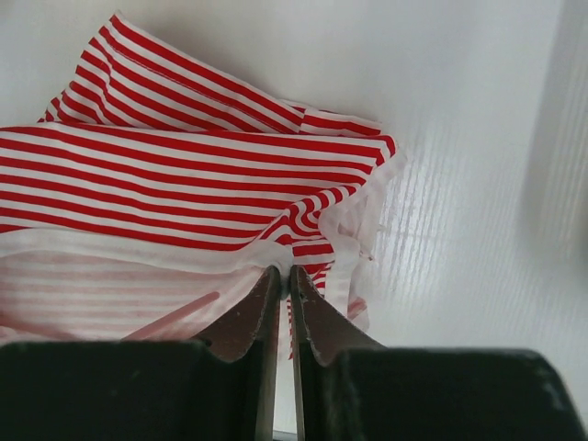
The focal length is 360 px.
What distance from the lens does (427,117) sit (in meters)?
0.227

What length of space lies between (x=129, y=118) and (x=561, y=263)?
11.40 inches

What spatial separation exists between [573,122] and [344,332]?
0.754 ft

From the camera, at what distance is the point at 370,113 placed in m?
0.229

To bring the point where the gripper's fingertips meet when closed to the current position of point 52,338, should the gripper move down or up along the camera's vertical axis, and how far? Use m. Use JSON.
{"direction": "down", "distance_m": 0.051}

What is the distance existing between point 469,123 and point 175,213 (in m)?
0.186

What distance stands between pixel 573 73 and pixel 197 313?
0.269 metres

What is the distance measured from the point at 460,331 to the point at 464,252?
0.193ft

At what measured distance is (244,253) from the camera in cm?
19.4

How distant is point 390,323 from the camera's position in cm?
25.8

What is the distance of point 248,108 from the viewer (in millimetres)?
219

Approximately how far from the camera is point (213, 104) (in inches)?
8.30

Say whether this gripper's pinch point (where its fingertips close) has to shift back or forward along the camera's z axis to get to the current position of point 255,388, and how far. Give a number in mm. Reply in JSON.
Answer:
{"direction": "back", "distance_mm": 100}

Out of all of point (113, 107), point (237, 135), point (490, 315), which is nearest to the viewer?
point (237, 135)

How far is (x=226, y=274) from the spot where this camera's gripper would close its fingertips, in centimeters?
6.1

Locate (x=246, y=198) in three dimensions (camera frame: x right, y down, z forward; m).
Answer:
(-0.025, -0.013, 0.189)

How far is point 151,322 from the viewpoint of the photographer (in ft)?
0.714

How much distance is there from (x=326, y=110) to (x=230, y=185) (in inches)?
3.43

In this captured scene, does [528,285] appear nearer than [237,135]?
No

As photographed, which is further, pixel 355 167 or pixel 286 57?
pixel 286 57

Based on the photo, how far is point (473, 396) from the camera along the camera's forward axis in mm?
31

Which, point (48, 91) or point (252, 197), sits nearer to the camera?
point (252, 197)

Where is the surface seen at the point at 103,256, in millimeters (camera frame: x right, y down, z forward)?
(-107, 19, 200)

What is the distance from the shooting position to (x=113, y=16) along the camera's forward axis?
19.4 cm

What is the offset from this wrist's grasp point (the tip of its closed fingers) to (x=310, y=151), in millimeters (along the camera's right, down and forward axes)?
(12, -56, 31)

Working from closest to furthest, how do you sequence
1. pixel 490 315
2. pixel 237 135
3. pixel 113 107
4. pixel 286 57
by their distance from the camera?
pixel 237 135 < pixel 113 107 < pixel 286 57 < pixel 490 315

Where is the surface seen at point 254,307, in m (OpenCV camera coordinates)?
(-0.011, 0.023, 0.099)
